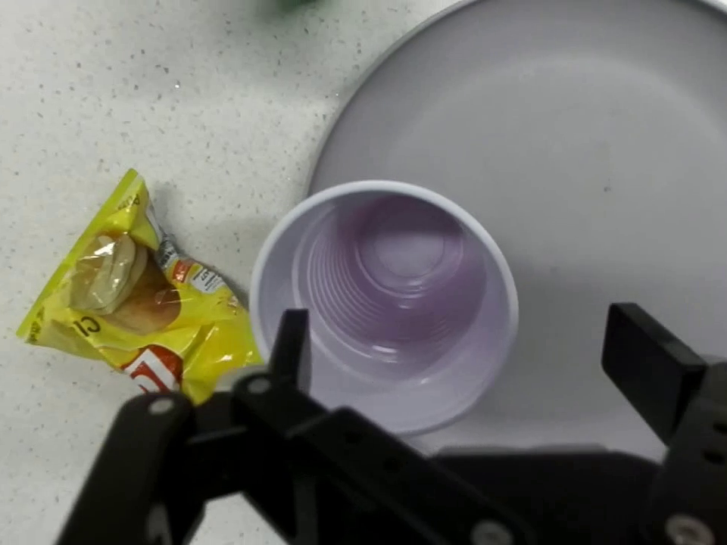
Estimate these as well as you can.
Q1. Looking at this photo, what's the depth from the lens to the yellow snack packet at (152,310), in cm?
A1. 28.6

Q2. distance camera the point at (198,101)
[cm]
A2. 29.8

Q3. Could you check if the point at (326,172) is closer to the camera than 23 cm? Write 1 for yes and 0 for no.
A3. 0

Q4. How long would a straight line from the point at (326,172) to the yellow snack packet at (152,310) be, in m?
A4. 0.116

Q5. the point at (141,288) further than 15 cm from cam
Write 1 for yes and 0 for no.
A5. 1

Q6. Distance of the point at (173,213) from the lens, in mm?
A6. 317

